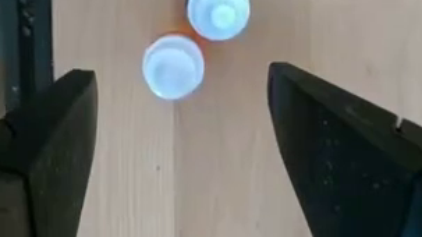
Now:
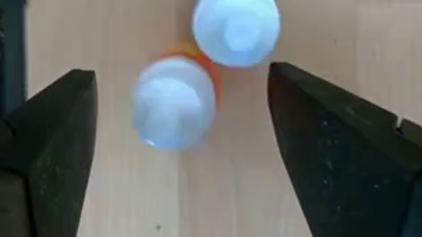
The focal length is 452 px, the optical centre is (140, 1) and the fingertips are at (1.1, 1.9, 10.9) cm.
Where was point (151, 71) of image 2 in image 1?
[154, 45]
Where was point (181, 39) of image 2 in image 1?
[178, 21]
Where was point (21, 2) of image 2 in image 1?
out of view
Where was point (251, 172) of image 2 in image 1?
[230, 120]
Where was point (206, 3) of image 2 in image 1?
out of view
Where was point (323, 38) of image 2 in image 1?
[285, 20]
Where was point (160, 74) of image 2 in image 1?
[163, 46]
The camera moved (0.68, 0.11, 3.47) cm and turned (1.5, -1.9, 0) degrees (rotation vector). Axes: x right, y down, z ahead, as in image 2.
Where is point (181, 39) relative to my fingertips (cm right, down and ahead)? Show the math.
Match in image 1: (178, 21)
Lens distortion: small, but there's too little parallax to triangulate reliably
Depth: about 12.5 cm
Right of the camera = (x - centre x) * depth / focal length = (181 - 140) * 12.5 / 452 = 1.1 cm
Down from the camera = (y - centre y) * depth / focal length = (39 - 1) * 12.5 / 452 = 1.1 cm
From the fingertips = (right, down, depth) - fingertips = (1.1, 1.1, 12.5) - (1.1, 1.9, 10.9) = (0.0, -0.8, 1.6) cm
Between the fingers? no
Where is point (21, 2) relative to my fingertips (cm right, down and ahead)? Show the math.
Match in image 1: out of view, so can't triangulate
Depth: about 13.3 cm
Right of the camera = (x - centre x) * depth / focal length = (21 - 140) * 13.3 / 452 = -3.5 cm
Down from the camera = (y - centre y) * depth / focal length = (2 - 1) * 13.3 / 452 = 0.0 cm
From the fingertips = (right, down, depth) - fingertips = (-3.5, 0.0, 13.3) - (1.1, 1.9, 10.9) = (-4.6, -1.9, 2.4) cm
Between the fingers? no
